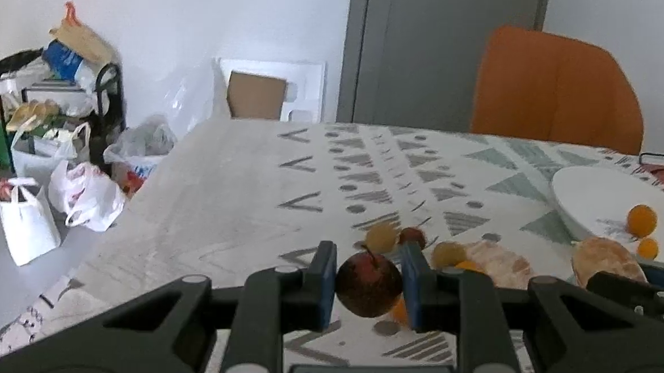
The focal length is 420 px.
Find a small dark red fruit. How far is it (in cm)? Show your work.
Pixel: (368, 281)
Opposite edges: (341, 265), (394, 302)
Size in the image = sqrt((394 - 341)^2 + (302 - 265)^2) = 65 px
True size: about 2.0 cm
Distance from the camera = focal length * true size / size in the image = 420 * 2.0 / 65 = 12.9 cm
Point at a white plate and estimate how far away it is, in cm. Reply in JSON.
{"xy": [595, 199], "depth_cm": 47.4}
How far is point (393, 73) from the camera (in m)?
1.847
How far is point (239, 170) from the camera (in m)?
0.461
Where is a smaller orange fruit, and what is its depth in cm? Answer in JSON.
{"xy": [648, 248], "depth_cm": 37.0}
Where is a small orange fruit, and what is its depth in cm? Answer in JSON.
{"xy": [642, 217], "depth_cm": 41.6}
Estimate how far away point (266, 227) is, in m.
0.368
